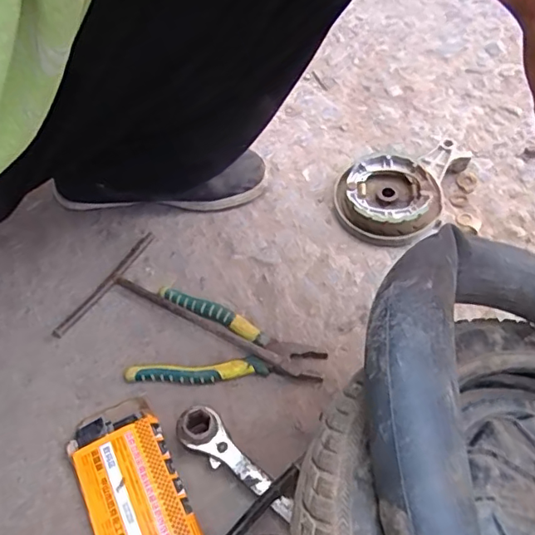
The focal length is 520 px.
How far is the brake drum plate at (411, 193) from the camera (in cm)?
63.0
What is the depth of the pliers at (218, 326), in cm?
52.1
